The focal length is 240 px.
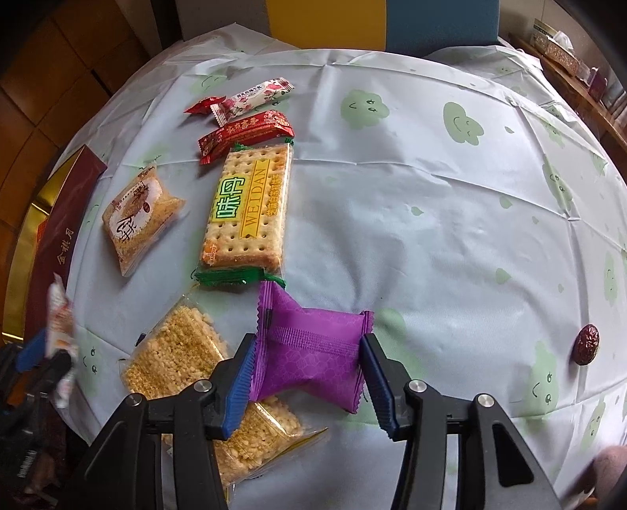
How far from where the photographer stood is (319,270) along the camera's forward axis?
138 mm

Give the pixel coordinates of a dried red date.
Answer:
(588,343)

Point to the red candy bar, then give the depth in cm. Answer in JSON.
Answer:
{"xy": [245, 134], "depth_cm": 17.1}

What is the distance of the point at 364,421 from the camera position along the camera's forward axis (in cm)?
10.3

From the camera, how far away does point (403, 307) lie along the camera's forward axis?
4.90 inches

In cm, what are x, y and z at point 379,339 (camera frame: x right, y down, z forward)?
(3.5, 4.4, 12.0)

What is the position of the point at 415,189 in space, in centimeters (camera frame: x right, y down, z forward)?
(7.0, -4.6, 15.2)

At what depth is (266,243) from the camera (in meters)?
0.13

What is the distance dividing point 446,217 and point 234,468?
0.19m

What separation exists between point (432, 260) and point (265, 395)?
118 mm

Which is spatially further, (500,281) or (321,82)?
(321,82)

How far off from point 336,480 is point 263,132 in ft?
0.79

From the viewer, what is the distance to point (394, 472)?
0.287 feet

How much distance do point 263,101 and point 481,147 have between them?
0.681 ft

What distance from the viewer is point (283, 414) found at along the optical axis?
0.10 m

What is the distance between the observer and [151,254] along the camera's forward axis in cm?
15.5

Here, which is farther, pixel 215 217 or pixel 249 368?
pixel 215 217

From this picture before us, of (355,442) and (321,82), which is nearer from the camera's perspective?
(355,442)

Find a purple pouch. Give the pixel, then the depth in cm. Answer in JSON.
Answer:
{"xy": [311, 350], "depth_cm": 9.8}

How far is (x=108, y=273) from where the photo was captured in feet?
0.50
